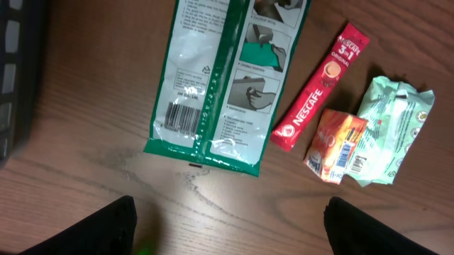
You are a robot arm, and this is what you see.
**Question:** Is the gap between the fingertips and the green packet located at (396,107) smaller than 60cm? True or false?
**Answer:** True.

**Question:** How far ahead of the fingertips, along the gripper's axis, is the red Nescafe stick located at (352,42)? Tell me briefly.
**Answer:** Roughly 19.8cm ahead of the tips.

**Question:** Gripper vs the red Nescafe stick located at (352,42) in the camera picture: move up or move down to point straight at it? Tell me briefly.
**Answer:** Up, toward the red Nescafe stick located at (352,42).

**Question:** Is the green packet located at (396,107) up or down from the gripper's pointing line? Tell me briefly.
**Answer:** It's down.

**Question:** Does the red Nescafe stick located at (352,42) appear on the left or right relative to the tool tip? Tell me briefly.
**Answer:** From what I can see, right.

